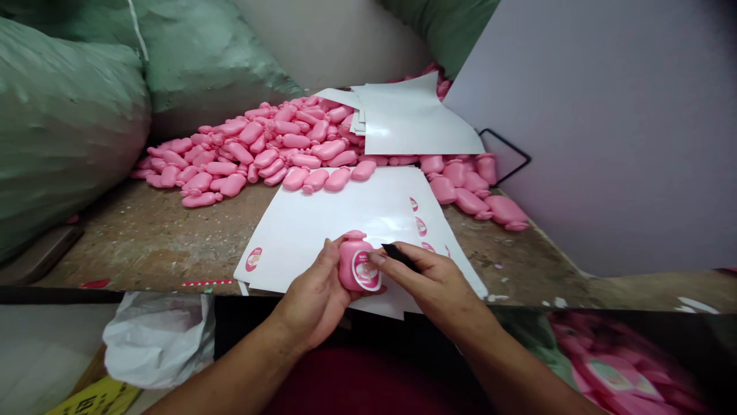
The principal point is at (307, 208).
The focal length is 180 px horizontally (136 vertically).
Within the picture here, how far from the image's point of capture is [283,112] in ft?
1.580

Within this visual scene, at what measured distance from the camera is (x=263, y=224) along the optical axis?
1.090ft

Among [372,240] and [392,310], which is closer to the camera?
[392,310]

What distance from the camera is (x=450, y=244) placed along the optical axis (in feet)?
0.904

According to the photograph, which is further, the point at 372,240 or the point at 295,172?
the point at 295,172

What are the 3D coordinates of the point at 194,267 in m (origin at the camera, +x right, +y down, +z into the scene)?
(-0.198, 0.138, 0.315)

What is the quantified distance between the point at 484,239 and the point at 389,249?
24.1cm

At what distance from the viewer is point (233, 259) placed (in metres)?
0.316

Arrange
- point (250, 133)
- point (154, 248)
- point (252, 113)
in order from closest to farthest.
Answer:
point (154, 248)
point (250, 133)
point (252, 113)

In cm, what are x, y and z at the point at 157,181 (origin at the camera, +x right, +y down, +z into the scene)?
(-38.8, -8.7, 46.5)

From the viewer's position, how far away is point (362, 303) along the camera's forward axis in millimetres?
230

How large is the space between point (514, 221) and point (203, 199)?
0.590 meters

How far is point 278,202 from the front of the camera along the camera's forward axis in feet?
1.181

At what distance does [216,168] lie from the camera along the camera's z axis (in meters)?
0.438

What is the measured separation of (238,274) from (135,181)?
1.641ft

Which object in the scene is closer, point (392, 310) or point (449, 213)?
point (392, 310)

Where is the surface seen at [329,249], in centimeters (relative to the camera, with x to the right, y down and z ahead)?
(2.3, 5.6, 18.1)

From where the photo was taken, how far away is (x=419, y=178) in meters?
0.383

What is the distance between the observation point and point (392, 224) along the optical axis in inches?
11.94

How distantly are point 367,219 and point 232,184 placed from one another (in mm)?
316

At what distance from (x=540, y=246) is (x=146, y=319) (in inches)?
31.57

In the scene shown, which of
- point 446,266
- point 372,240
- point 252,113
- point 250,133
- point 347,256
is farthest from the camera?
point 252,113

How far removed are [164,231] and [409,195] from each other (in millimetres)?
510
